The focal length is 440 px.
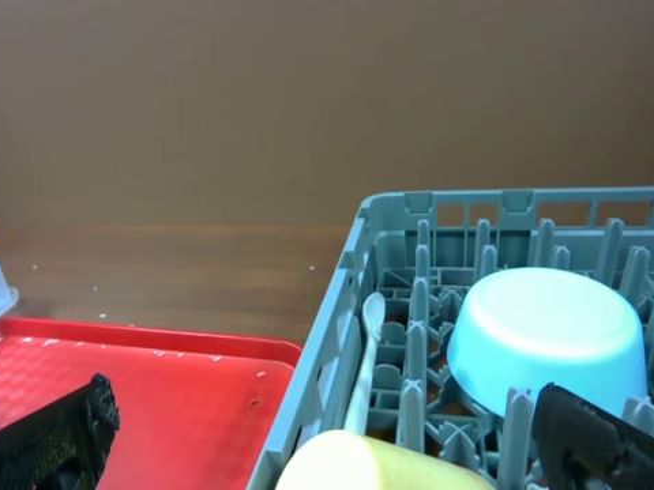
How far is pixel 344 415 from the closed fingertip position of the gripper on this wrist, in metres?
0.192

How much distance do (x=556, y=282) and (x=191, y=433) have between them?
0.274m

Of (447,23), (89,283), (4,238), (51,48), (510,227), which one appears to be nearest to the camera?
(510,227)

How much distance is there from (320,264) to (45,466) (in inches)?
18.65

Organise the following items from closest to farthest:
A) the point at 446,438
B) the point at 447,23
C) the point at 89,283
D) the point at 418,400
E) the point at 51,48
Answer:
1. the point at 418,400
2. the point at 446,438
3. the point at 447,23
4. the point at 89,283
5. the point at 51,48

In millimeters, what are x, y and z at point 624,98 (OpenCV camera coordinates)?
(342, -168, 504)

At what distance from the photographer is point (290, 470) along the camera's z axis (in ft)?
0.548

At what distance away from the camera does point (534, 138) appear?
545 mm

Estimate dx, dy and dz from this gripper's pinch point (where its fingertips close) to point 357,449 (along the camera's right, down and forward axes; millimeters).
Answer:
(12, 41, 67)

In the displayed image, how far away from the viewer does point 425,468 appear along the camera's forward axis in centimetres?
17.7

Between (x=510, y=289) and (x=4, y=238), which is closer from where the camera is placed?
(x=510, y=289)

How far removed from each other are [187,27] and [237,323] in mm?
403

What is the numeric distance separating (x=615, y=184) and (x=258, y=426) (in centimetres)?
51.1

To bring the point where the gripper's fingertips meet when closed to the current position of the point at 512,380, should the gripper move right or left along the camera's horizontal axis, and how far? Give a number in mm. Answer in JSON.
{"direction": "right", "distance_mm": 103}

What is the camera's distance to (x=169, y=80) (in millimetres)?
621

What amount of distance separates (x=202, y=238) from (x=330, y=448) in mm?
530

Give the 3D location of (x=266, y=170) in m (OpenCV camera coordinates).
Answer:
(-0.089, -0.109, 0.647)

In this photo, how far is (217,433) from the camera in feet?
1.053

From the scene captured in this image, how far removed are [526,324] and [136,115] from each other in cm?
61.7

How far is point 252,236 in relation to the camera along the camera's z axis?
0.644m

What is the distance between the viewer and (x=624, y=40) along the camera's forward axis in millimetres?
480

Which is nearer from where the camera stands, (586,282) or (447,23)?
(586,282)

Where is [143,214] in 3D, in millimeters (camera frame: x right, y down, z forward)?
(-305, -51, 732)

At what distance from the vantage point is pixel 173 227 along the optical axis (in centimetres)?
70.7

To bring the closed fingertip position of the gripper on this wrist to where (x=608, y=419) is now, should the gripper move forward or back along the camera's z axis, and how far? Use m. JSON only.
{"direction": "back", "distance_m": 0.020}

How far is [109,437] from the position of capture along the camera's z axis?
0.094 m
